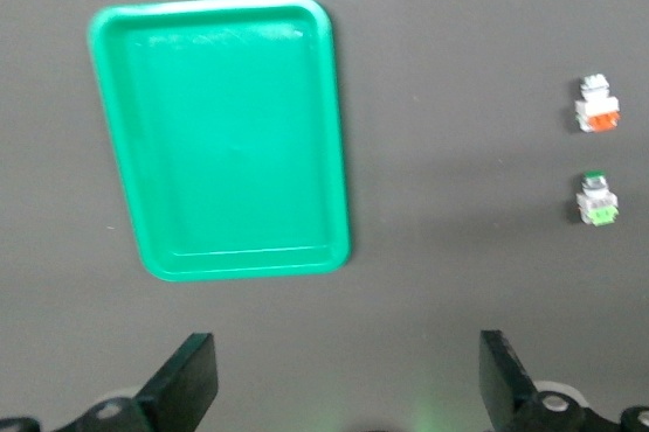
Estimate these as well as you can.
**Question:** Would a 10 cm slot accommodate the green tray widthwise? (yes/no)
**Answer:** No.

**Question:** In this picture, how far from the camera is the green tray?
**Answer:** Approximately 53.9 cm.

